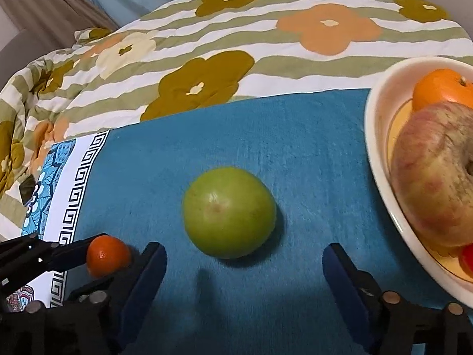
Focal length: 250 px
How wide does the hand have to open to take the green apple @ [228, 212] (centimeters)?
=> Around 4.9 centimeters, I'd say.
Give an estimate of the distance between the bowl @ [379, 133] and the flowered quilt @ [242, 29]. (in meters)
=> approx 0.630 meters
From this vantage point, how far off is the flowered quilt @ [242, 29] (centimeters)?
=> It's roughly 60.7 centimeters from the lens.
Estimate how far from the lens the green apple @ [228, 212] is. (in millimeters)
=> It's roughly 117 millimeters from the lens.
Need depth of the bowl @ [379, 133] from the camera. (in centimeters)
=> The camera is 13.6 centimeters from the bowl @ [379, 133].
